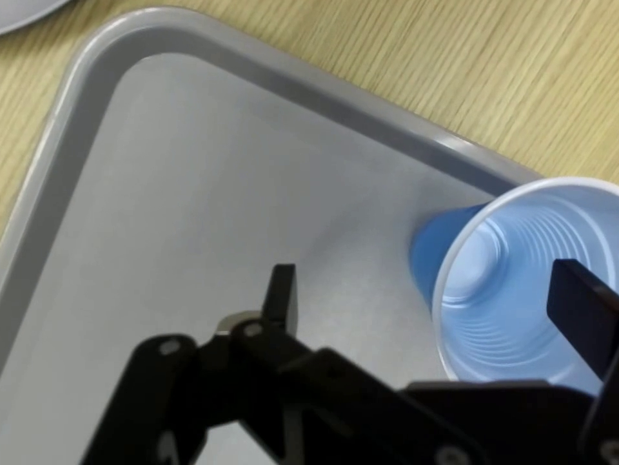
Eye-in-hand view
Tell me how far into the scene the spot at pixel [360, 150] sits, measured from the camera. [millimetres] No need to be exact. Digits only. 269
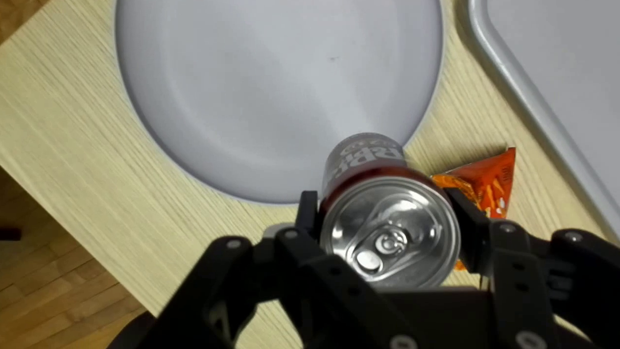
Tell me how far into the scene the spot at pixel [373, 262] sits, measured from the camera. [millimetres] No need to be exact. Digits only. 143
